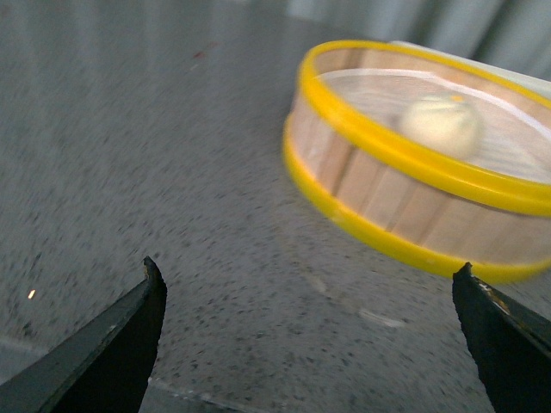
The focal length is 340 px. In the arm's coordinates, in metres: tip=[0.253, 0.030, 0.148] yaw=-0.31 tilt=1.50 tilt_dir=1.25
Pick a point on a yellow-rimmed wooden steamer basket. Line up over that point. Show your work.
Yellow-rimmed wooden steamer basket: at (436, 211)
Where the gripper would land: (273, 382)
Offset right in the image ≈ 0.074 m
Offset up in the image ≈ 0.070 m
Image right, in the arm's axes = (cos(yaw), sin(yaw)) = (cos(-0.31), sin(-0.31)) = (0.952, -0.305)
Image up, in the arm's axes = (-sin(yaw), cos(yaw)) = (0.305, 0.952)
Move = offset right × image right + offset up × image up = 0.074 × (0.952, -0.305) + 0.070 × (0.305, 0.952) = (0.092, 0.044) m
New position = tip + move = (0.253, 0.030) + (0.092, 0.044) = (0.345, 0.074) m
Length of the move = √(0.092² + 0.044²) = 0.102 m
Lined up before the move (within 0.02 m)? 0.102 ≥ 0.02, so no
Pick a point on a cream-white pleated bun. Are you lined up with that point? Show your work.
Cream-white pleated bun: at (442, 122)
Where the gripper would land: (273, 382)
Offset right in the image ≈ 0.102 m
Offset up in the image ≈ 0.150 m
Image right, in the arm's axes = (cos(yaw), sin(yaw)) = (cos(-0.31), sin(-0.31)) = (0.952, -0.305)
Image up, in the arm's axes = (-sin(yaw), cos(yaw)) = (0.305, 0.952)
Move = offset right × image right + offset up × image up = 0.102 × (0.952, -0.305) + 0.150 × (0.305, 0.952) = (0.143, 0.112) m
New position = tip + move = (0.253, 0.030) + (0.143, 0.112) = (0.396, 0.142) m
Length of the move = √(0.143² + 0.112²) = 0.182 m
Lined up (within 0.02 m)? 0.182 ≥ 0.02, so no
